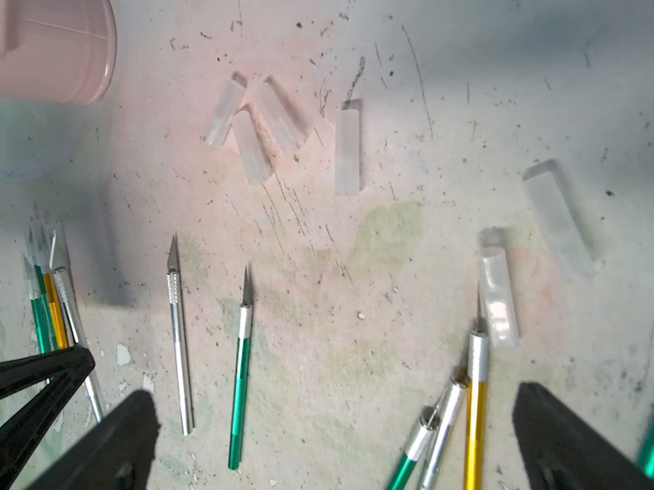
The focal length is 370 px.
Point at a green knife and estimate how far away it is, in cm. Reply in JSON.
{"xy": [246, 296], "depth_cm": 23.9}
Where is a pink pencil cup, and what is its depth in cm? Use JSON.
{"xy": [0, 25], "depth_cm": 21.5}
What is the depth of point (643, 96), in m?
0.136
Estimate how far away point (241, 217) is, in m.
0.237
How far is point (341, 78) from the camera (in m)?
0.194
